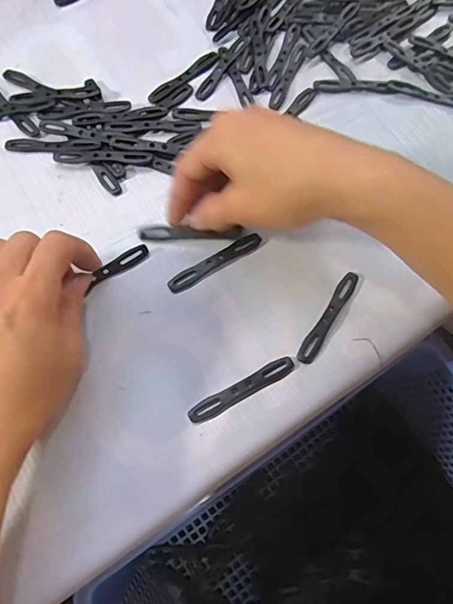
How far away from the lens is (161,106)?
339 millimetres

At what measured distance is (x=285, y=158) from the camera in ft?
0.71

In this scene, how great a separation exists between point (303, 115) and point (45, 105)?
0.633 ft

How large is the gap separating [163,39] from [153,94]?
0.06 m

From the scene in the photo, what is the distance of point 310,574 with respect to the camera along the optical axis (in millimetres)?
381

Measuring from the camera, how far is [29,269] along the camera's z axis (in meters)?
0.24

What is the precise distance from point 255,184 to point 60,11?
0.27 meters

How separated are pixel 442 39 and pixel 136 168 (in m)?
0.28

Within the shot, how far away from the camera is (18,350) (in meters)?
0.22

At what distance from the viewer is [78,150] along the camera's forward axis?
1.062 feet

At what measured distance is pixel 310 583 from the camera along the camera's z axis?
0.38 metres

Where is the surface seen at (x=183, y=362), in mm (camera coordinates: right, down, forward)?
(-26, 37, 279)

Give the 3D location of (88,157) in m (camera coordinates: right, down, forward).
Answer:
(-0.096, -0.100, 0.320)

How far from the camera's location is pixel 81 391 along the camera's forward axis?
0.900 feet

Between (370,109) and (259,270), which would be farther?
(370,109)

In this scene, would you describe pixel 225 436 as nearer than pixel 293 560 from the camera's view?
Yes

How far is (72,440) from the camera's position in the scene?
0.26 metres

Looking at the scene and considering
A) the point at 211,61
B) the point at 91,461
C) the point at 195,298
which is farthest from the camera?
the point at 211,61

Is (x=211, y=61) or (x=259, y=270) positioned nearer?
(x=259, y=270)

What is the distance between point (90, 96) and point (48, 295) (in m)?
0.19

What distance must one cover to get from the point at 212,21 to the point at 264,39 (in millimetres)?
48

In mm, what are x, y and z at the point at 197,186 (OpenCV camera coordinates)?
(-17, -69, 275)

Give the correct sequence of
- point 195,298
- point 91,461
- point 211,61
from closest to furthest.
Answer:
point 91,461, point 195,298, point 211,61
